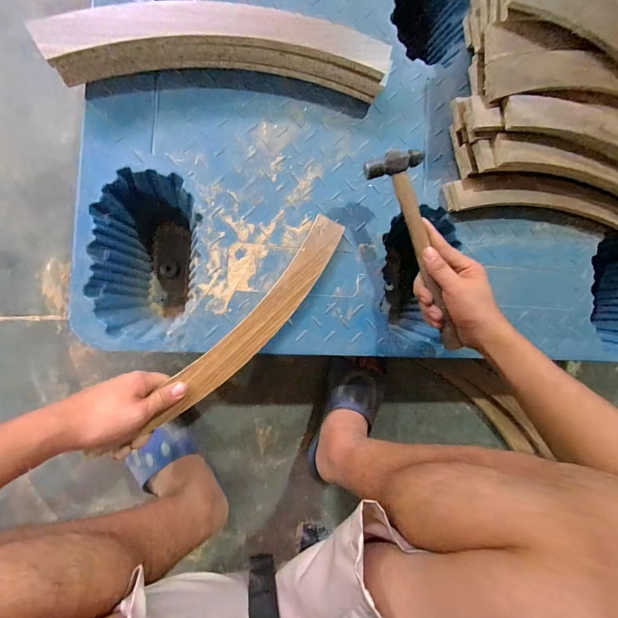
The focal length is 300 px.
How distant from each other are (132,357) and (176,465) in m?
0.198

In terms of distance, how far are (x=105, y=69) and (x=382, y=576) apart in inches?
25.77

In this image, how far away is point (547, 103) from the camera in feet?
1.418

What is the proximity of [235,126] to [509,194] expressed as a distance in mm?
450

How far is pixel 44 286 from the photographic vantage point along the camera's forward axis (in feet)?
1.672

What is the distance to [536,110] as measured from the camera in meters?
0.438

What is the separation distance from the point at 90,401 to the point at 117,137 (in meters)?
0.339

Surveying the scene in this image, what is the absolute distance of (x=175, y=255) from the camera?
0.541 metres

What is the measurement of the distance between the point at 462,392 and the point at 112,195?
726 millimetres

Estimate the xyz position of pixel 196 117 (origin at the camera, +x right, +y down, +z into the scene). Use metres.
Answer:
(-0.159, -0.270, 0.427)

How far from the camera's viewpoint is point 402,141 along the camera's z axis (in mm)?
489

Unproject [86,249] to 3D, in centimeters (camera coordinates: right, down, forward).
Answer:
(-29.1, -7.8, 39.5)

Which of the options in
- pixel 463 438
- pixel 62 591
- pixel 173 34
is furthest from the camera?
pixel 463 438

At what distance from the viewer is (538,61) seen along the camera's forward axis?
1.432 ft

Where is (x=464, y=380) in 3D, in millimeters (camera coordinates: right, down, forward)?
(328, 151, 640)

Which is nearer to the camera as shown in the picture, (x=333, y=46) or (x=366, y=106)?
(x=333, y=46)

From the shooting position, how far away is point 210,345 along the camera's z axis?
1.385ft

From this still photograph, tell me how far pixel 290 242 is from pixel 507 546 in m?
0.389

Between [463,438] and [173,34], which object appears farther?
[463,438]

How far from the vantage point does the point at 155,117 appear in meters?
0.418

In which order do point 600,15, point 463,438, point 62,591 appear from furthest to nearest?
point 463,438, point 600,15, point 62,591

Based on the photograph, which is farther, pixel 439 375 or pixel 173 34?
pixel 439 375

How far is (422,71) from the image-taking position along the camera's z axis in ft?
1.628
